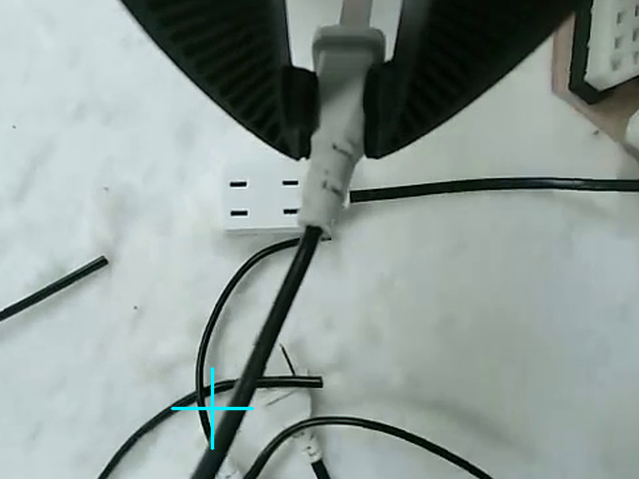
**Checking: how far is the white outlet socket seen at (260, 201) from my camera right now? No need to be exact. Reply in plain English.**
26 centimetres from the camera.

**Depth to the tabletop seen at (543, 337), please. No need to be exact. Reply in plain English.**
Around 28 centimetres.

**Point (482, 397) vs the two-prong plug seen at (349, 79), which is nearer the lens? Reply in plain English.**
The two-prong plug seen at (349, 79) is closer.

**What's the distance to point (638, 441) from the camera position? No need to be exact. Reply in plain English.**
Around 28 centimetres.

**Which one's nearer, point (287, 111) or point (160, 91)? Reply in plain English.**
It looks like point (287, 111) is nearer.

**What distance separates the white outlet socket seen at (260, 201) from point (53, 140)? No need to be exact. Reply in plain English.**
They're about 9 centimetres apart.

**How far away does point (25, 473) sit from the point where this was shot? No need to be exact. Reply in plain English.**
The depth is 26 centimetres.

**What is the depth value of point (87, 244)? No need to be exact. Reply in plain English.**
Around 26 centimetres.

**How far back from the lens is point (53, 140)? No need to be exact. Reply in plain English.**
Estimated at 26 centimetres.

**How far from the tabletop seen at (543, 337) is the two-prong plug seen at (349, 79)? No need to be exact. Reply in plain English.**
Somewhere around 19 centimetres.

